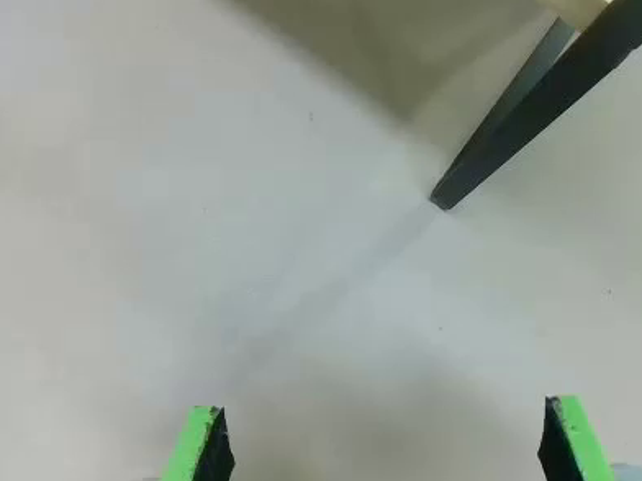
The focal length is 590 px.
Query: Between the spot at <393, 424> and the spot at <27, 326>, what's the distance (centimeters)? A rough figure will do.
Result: Around 17 cm
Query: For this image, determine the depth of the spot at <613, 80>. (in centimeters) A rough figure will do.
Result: Around 29 cm
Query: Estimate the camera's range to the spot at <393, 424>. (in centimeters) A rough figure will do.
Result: Around 25 cm
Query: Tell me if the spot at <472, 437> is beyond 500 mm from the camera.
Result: No
